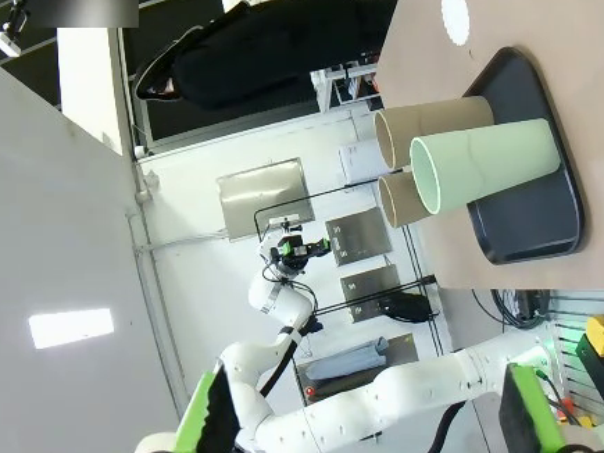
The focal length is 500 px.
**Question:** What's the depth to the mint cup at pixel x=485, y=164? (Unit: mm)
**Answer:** 502 mm from the camera.

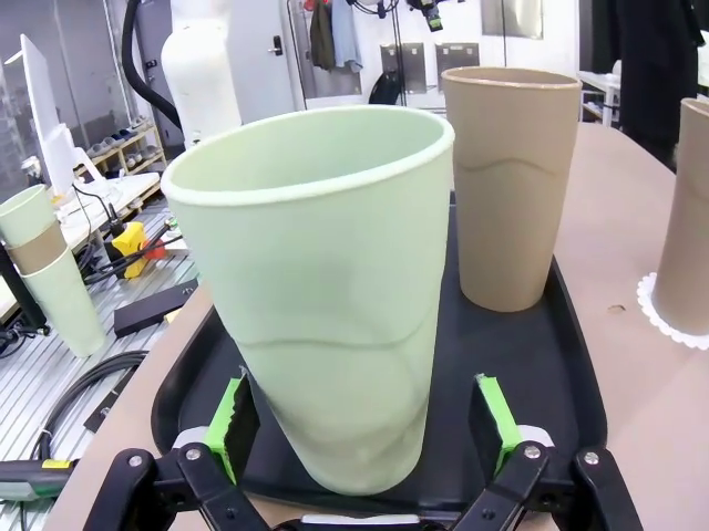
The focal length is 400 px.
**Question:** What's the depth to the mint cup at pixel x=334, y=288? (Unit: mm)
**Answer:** 95 mm from the camera.

